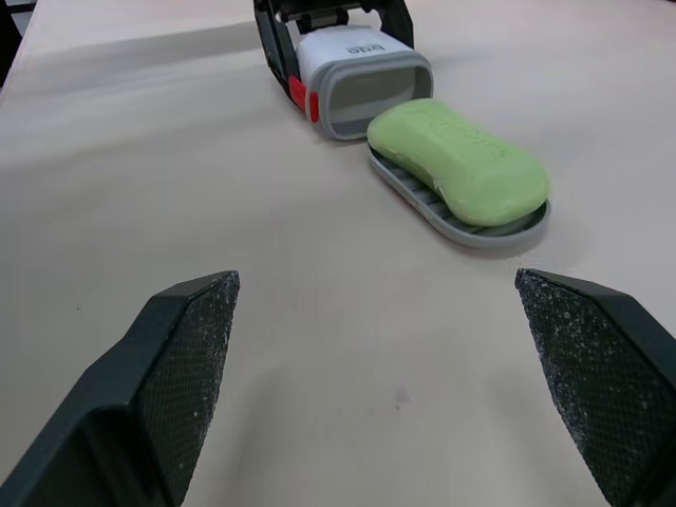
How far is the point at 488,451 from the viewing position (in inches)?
4.20

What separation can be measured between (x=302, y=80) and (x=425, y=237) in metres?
0.128

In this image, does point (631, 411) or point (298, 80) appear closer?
point (631, 411)

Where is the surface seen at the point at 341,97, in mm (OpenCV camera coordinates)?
(0, -86, 226)

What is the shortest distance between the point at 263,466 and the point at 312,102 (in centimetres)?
18.2

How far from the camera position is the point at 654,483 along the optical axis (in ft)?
0.200

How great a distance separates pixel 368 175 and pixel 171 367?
0.161 metres

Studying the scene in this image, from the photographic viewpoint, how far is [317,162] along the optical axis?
0.217 meters

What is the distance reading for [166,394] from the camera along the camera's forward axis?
63 mm

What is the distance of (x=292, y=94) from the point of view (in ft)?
0.811

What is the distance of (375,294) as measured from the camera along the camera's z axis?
5.90 inches

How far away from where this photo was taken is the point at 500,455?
10.5 centimetres

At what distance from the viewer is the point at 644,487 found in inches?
2.43

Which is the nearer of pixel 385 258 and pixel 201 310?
pixel 201 310

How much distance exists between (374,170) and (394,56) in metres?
0.065

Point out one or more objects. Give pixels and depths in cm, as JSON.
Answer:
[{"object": "grey tray", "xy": [423, 202], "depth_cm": 17.4}]

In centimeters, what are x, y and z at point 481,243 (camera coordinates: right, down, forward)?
(5.4, -0.4, 16.0)

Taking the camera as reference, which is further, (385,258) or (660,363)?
(385,258)
